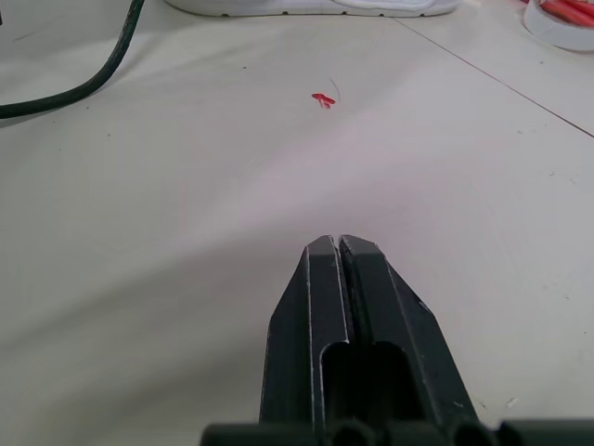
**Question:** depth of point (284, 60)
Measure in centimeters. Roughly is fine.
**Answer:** Somewhere near 20 cm.

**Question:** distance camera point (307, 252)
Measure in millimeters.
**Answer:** It's 82 mm away.

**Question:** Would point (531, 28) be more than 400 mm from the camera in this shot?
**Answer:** no

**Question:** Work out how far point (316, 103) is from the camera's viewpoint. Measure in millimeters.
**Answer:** Looks like 182 mm.

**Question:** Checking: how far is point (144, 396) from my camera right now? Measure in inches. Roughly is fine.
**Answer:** Estimated at 3 in.

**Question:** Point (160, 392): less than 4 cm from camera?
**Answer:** no

